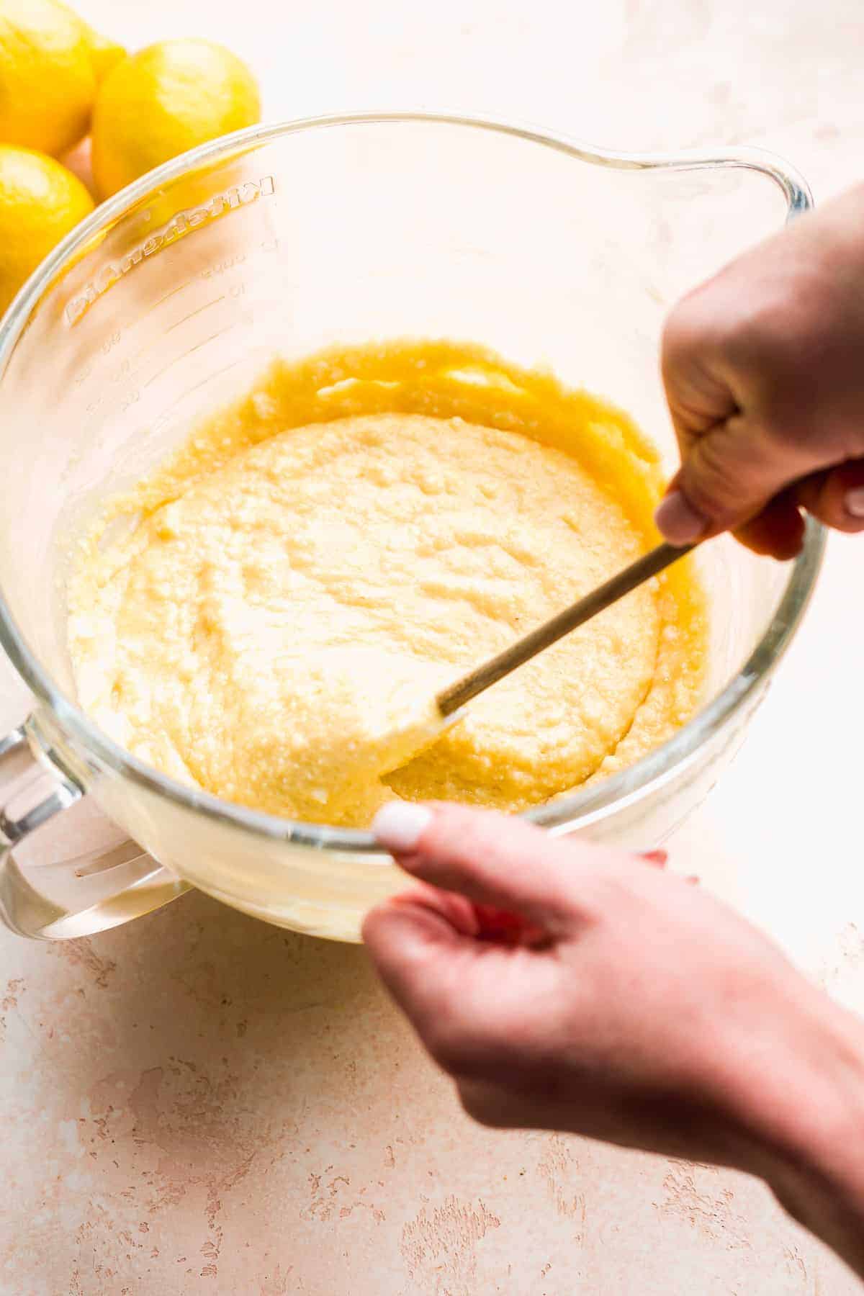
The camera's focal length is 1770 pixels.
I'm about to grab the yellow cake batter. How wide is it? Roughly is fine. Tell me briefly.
The yellow cake batter: about 0.20 m.
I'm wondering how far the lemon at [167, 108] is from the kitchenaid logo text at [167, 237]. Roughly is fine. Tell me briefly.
0.06 m
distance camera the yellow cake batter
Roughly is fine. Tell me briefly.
About 0.57 m from the camera.
